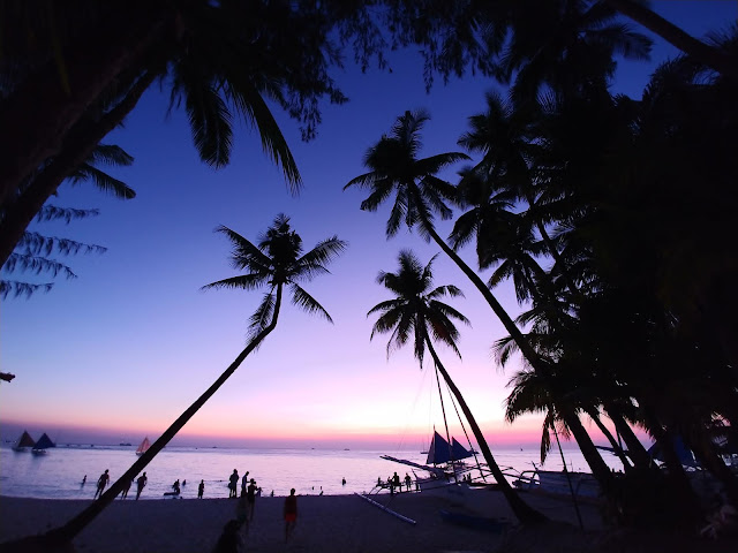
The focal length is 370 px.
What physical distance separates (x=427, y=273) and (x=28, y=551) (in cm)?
1672

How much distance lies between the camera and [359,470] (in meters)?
73.1

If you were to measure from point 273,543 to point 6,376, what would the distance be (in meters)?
9.09

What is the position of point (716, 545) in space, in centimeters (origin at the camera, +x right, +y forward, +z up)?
(668, 707, -517)

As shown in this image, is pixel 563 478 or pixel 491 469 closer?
pixel 491 469

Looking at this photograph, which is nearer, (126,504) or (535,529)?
(535,529)

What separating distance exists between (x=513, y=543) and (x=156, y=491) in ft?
113

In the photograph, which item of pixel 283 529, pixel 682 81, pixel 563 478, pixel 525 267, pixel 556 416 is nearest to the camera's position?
pixel 682 81

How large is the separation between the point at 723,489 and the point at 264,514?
16844mm

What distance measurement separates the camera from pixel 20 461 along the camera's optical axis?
59938 mm

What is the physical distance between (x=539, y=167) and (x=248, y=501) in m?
16.2

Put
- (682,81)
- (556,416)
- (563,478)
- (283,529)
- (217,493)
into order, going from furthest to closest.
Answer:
1. (217,493)
2. (563,478)
3. (283,529)
4. (556,416)
5. (682,81)

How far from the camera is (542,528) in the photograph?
1045cm

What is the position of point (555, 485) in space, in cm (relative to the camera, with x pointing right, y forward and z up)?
(1050, 2077, -1180)

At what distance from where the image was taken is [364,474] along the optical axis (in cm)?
6431

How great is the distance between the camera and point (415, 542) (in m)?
12.6

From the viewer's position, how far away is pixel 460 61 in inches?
301

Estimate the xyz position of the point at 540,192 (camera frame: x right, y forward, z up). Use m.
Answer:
(6.30, 13.55, 3.07)

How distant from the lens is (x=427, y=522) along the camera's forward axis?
1583 centimetres

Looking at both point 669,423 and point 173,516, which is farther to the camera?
point 173,516

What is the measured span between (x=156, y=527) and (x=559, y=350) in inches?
627

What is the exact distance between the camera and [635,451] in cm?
1049

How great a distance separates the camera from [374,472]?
221 ft
